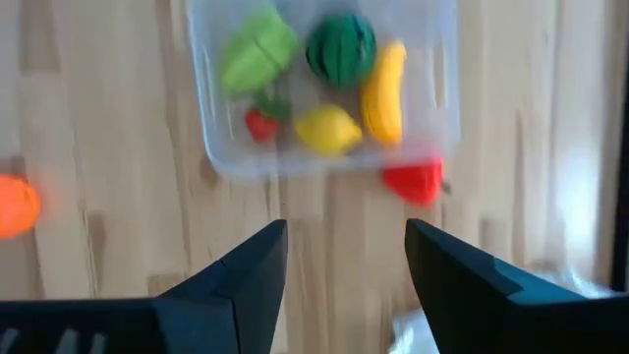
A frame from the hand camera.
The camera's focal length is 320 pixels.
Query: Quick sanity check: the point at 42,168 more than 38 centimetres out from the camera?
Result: No.
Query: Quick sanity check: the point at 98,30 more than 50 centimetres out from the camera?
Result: No.
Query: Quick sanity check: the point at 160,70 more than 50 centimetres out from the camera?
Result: No.
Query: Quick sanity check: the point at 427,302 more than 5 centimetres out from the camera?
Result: Yes.
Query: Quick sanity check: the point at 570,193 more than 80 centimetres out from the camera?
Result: No.
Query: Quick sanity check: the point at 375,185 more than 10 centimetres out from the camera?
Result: Yes.
